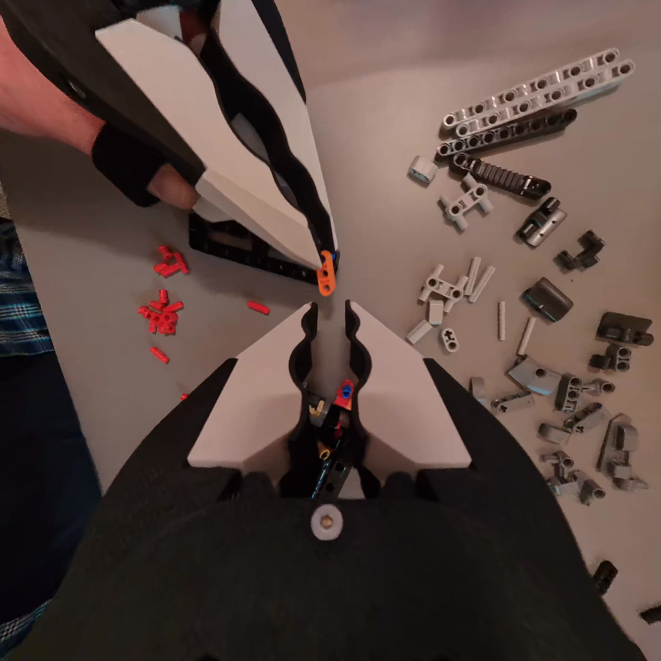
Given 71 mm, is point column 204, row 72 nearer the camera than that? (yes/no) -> no
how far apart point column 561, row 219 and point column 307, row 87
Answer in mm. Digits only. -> 172
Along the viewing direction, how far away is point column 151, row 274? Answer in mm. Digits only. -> 205
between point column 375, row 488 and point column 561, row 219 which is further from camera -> point column 375, row 488
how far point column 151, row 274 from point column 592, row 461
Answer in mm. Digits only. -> 326
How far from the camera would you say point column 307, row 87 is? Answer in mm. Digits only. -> 173
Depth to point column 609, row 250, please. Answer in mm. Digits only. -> 161
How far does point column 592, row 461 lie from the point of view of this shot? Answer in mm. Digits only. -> 177
